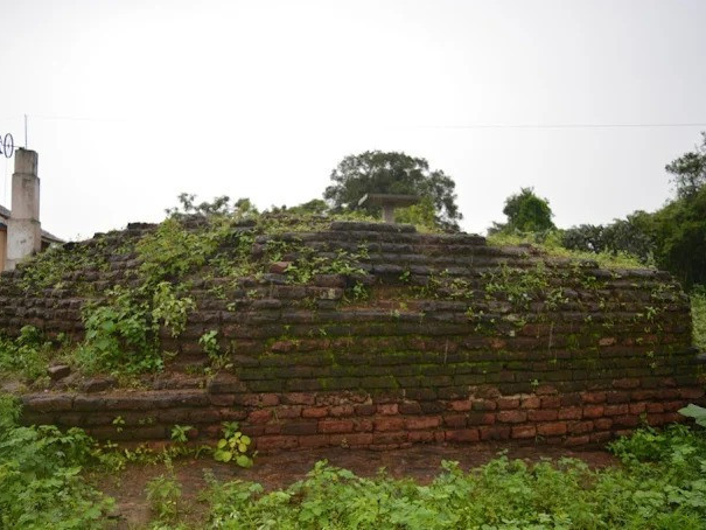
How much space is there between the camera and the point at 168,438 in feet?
13.8

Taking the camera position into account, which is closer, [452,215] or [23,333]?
[23,333]

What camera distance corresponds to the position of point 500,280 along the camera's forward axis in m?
5.22

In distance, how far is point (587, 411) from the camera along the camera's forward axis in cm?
490

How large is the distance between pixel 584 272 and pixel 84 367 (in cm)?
466

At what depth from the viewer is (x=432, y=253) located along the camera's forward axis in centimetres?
534

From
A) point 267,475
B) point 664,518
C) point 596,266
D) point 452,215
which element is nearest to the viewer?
point 664,518

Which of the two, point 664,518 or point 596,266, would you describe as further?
point 596,266

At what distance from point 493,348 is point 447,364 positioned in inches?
17.5

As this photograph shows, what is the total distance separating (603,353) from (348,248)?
8.14ft

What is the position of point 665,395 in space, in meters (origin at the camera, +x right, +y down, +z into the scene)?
(2.91, 1.21, 5.24)

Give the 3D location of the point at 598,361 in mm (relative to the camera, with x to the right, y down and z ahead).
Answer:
(2185, 858, 5020)

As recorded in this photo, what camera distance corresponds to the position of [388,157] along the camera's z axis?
3705 centimetres

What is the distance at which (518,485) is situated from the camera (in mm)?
3532

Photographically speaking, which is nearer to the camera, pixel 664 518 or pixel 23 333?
pixel 664 518

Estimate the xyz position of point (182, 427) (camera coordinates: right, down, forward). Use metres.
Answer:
(-1.26, 1.21, 4.19)

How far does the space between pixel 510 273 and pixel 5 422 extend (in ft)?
13.9

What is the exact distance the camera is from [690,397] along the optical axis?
535 cm

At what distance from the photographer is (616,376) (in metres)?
5.05

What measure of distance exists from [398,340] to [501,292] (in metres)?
1.16

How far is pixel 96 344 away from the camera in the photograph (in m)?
4.78

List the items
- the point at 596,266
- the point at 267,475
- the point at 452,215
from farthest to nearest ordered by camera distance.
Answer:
the point at 452,215 → the point at 596,266 → the point at 267,475

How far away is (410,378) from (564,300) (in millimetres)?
1680
